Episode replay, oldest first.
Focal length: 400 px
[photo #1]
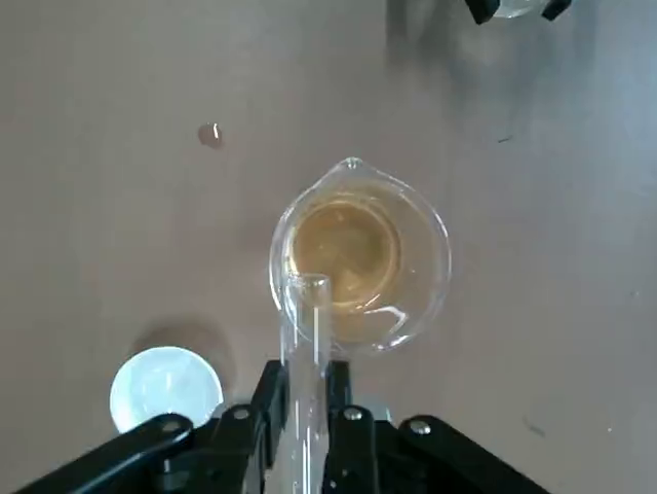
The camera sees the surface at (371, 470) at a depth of 7.9cm.
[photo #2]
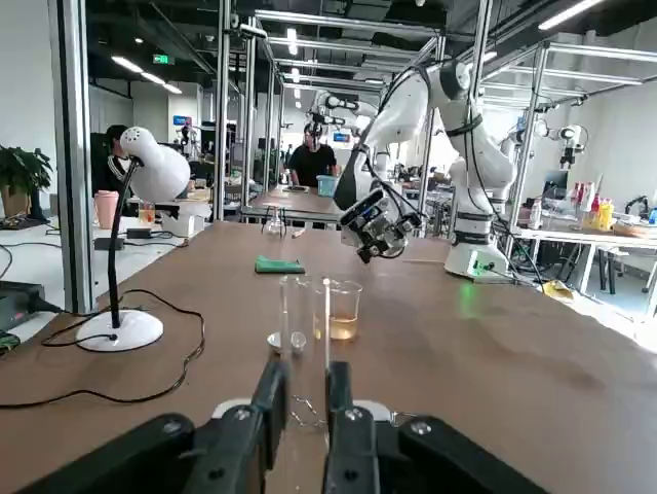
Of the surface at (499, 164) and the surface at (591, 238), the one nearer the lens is the surface at (499, 164).
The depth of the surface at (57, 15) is 65.9cm.
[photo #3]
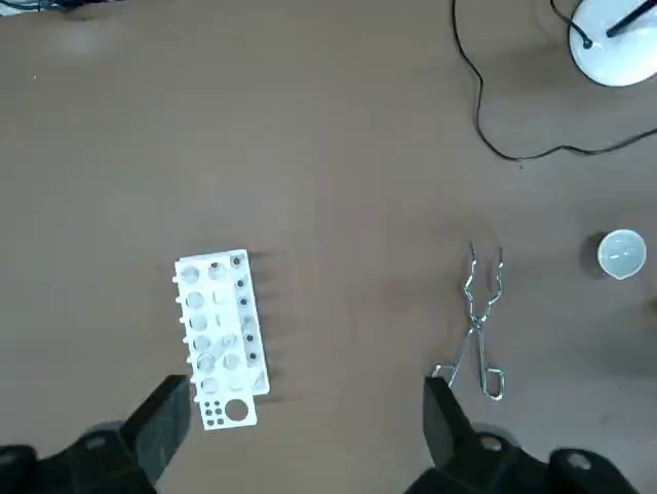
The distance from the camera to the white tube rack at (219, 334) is 50.4cm.
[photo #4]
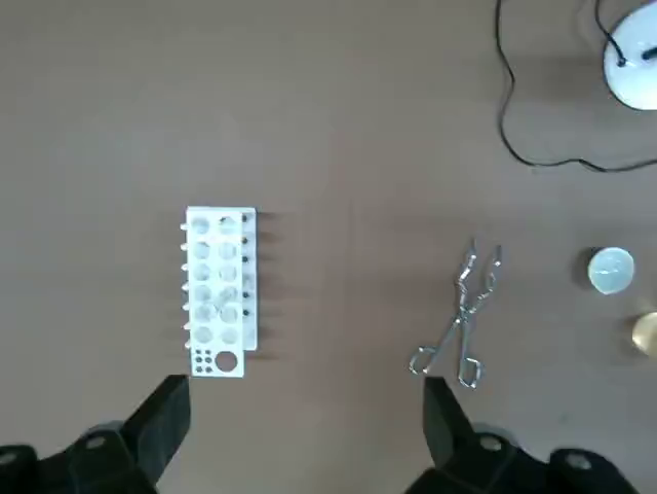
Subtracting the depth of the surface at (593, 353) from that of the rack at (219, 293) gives -10.6cm.
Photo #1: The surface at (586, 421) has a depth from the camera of 29.0cm.
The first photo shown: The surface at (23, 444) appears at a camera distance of 26.0cm.
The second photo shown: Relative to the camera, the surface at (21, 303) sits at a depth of 73.6cm.
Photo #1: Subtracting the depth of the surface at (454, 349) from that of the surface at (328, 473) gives -20.0cm.
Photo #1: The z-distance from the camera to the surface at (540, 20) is 26.7cm.
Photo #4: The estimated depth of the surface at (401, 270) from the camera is 60.7cm.
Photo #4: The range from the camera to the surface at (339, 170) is 58.4cm.
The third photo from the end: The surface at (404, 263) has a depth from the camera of 143.3cm.
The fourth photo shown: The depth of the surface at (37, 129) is 58.2cm.
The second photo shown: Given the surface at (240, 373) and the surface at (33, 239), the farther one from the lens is the surface at (33, 239).
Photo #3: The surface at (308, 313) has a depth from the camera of 59.6cm.
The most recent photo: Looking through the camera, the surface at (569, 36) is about 54.9cm away.
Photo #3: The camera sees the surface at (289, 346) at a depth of 60.2cm.
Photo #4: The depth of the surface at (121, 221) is 60.2cm.
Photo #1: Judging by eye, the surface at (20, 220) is 25.0cm from the camera.
